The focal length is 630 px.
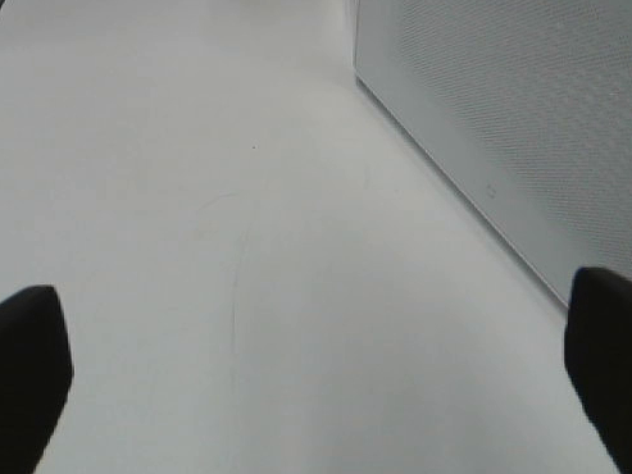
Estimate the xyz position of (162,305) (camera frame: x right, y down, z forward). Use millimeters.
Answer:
(-102, 45, 425)

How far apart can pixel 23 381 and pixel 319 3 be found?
2.016 feet

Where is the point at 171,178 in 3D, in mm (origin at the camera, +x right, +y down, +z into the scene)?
(-114, -46, 497)

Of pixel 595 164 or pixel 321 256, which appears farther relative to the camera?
pixel 321 256

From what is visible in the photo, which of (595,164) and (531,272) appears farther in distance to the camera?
(531,272)

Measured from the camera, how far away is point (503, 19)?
36.4cm

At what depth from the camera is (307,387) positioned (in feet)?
1.28

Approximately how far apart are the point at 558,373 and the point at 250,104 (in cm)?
32.8

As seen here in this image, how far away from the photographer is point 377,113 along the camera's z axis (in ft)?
1.79

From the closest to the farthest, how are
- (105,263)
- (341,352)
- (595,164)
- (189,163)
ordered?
(595,164), (341,352), (105,263), (189,163)

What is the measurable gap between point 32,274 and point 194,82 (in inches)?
9.01

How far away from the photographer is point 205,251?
45.2 cm

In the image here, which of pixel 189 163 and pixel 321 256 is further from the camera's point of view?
pixel 189 163

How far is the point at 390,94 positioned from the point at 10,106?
33.3cm

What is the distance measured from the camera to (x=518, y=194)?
1.361ft

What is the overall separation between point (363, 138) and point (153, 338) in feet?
0.77

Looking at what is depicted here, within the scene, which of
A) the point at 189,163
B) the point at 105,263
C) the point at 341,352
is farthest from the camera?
the point at 189,163

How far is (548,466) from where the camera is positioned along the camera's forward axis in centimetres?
36.1

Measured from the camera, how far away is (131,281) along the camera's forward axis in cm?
43.7

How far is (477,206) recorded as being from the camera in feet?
1.53

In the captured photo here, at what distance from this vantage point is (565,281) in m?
0.41

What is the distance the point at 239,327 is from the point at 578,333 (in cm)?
31.3

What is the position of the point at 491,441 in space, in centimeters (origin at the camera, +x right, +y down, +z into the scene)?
(9.9, 11.4, 36.9)
